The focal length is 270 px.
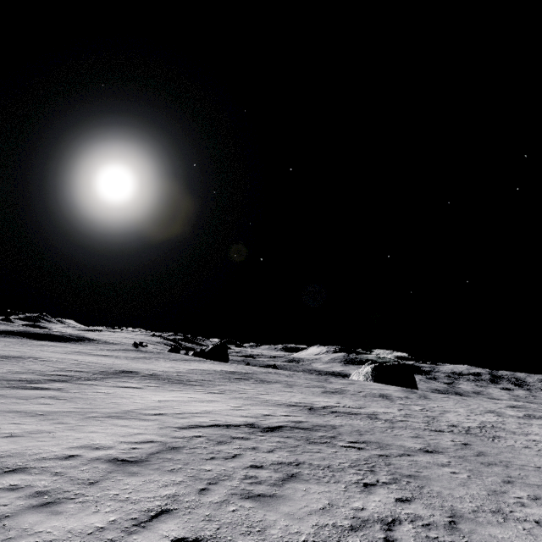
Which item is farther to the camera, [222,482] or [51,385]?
[51,385]

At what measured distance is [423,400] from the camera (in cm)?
3656

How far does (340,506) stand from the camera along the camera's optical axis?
21.4 ft

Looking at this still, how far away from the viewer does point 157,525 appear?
5.01 metres

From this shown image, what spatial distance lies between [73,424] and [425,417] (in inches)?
993

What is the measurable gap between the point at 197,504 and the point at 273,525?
1.69 m

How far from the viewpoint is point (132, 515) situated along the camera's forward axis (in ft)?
17.2

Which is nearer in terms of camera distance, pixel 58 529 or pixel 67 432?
pixel 58 529

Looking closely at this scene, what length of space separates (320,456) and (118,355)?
52246 mm

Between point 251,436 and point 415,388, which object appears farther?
point 415,388

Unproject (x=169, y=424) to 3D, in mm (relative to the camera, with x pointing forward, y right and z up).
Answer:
(12047, -4499, -6833)

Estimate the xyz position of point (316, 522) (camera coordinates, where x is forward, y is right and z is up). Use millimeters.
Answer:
(5691, 952, -5291)

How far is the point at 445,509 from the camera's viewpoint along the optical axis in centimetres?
699

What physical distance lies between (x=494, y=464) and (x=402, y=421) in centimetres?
852

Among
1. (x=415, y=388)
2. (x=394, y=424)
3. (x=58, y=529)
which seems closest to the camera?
(x=58, y=529)

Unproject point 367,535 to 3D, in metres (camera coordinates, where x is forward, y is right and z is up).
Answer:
(5.45, 1.93, -5.33)

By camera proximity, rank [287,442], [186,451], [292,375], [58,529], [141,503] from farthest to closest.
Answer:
1. [292,375]
2. [287,442]
3. [186,451]
4. [141,503]
5. [58,529]

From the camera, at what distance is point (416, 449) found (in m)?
12.7

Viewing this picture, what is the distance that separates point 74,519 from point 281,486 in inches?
182

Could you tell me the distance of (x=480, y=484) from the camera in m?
9.09

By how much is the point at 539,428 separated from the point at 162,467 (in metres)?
31.6

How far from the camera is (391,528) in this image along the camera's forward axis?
5.80m

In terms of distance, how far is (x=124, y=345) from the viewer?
75750mm
